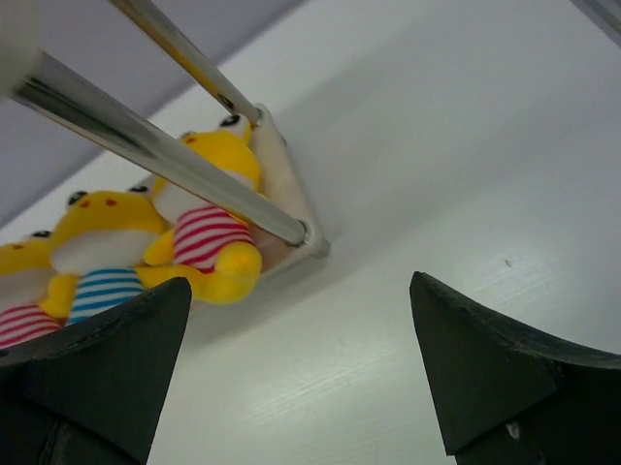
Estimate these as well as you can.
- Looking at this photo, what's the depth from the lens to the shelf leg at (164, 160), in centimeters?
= 21.9
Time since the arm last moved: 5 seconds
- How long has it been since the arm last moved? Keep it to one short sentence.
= It has been 5 seconds since the arm last moved.
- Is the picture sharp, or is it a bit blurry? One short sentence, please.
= It is a bit blurry, especially around the toys.
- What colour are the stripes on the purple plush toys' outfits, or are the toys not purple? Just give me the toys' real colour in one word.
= Yellow
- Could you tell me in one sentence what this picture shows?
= Yellow plush toys in striped outfits sit on a pale rack with shiny metal poles, above a light surface, with two dark gripper fingers at the bottom of the view.
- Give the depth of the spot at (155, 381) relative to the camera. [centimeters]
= 11.7
